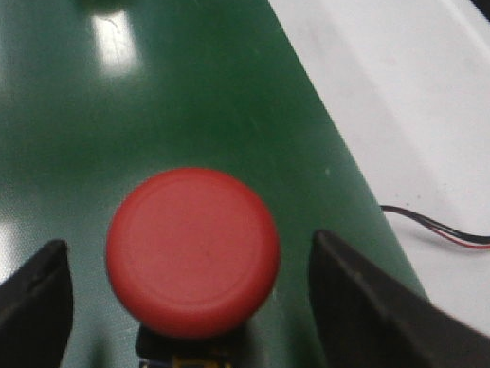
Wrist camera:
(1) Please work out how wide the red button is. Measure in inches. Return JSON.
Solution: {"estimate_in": 1.6}
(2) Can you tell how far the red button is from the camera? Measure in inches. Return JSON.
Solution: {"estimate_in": 4.3}
